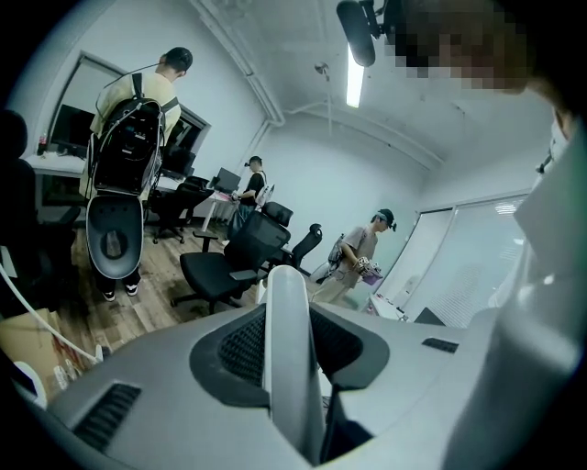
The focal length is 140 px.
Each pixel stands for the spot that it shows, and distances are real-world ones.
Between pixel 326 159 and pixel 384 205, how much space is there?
1554 millimetres

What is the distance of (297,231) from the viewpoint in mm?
2983

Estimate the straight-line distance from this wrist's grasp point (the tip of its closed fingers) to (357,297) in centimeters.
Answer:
318.6

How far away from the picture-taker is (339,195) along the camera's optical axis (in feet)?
8.920

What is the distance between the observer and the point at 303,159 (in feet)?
9.342

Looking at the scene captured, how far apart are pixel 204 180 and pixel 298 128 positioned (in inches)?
105.18

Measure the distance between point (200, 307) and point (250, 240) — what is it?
79.8 cm

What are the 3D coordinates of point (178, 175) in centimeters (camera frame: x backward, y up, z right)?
(-161.2, 90.6, -168.4)

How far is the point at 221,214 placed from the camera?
10.458ft

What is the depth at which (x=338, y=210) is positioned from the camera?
2741 millimetres

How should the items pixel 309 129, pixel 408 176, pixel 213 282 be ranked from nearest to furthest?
pixel 213 282, pixel 408 176, pixel 309 129

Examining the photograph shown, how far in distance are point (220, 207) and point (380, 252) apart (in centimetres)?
367.6

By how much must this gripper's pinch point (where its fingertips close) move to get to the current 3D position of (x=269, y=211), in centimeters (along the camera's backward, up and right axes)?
(-126.0, 30.9, -24.0)

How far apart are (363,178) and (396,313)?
2.492 meters

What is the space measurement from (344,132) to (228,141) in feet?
8.138

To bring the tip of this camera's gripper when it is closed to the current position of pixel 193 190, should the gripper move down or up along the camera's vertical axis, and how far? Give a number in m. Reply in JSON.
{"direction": "up", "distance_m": 0.581}

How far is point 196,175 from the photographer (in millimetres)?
2083

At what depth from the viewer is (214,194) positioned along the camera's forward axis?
2.180 metres

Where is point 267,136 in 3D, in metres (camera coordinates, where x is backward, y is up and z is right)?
(-2.989, 2.515, -0.621)

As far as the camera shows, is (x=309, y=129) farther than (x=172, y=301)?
Yes

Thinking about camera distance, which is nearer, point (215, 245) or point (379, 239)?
point (215, 245)

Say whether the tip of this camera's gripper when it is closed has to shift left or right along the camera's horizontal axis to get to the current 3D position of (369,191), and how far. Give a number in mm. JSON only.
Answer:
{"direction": "right", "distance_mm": 1570}

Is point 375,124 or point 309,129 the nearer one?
point 375,124

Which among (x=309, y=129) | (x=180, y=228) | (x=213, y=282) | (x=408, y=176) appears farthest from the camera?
(x=309, y=129)

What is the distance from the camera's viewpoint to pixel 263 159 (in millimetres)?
3063

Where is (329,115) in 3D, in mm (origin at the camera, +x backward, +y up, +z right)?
(-1997, 2217, 681)

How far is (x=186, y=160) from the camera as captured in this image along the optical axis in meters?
1.595
